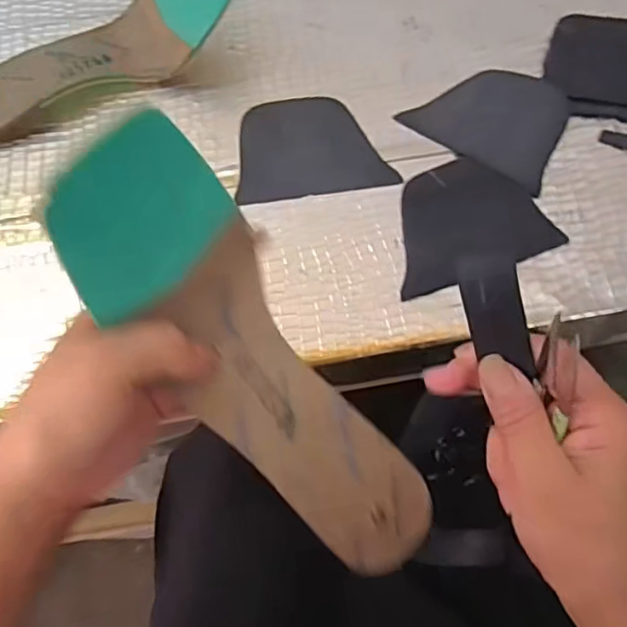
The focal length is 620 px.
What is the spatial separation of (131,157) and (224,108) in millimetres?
249

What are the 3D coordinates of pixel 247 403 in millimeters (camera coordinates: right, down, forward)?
(-31, 42, 293)

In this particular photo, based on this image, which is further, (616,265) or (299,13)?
(299,13)

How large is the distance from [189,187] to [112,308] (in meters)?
0.061

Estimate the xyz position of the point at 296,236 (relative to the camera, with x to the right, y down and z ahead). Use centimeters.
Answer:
(-1.2, -5.4, 43.4)

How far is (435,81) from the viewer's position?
481 millimetres

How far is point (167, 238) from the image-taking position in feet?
0.875

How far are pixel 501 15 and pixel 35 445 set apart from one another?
47.2 cm

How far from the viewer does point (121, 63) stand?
1.573ft

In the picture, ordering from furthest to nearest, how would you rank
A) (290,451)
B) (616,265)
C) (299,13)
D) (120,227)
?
1. (299,13)
2. (616,265)
3. (290,451)
4. (120,227)

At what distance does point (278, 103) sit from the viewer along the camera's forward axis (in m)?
0.477

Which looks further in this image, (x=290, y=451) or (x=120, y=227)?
(x=290, y=451)

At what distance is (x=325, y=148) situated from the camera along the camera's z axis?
46.3 cm

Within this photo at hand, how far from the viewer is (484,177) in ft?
1.462

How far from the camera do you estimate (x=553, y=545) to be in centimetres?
27.7

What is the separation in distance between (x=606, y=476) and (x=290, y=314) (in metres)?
0.214

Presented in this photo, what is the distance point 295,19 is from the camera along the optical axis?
0.502 meters

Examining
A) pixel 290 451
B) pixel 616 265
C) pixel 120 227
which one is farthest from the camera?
pixel 616 265

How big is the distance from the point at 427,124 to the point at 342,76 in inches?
3.07

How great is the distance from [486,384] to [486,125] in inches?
9.73

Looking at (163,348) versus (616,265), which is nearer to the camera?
(163,348)

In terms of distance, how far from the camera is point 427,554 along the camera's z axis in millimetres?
471

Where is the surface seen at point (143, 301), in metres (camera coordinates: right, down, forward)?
(-0.074, -0.005, 0.271)
